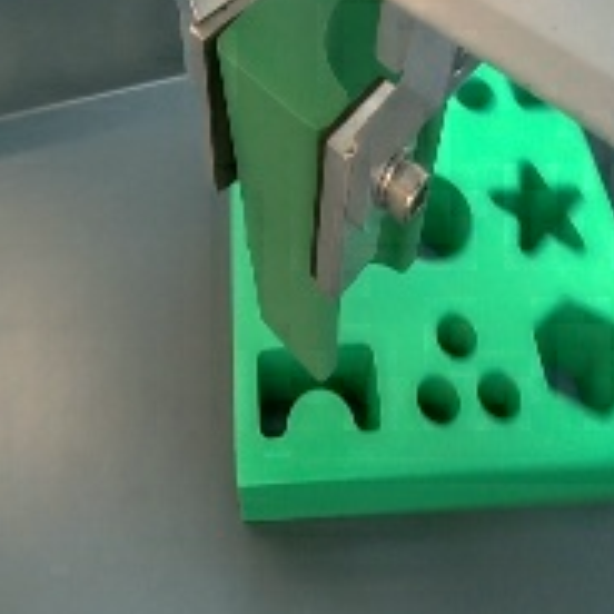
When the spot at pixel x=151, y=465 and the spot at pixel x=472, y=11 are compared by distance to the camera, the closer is the spot at pixel x=472, y=11.
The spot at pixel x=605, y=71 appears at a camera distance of 2.6 in.
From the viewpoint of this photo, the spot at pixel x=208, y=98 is 5.3 in away.
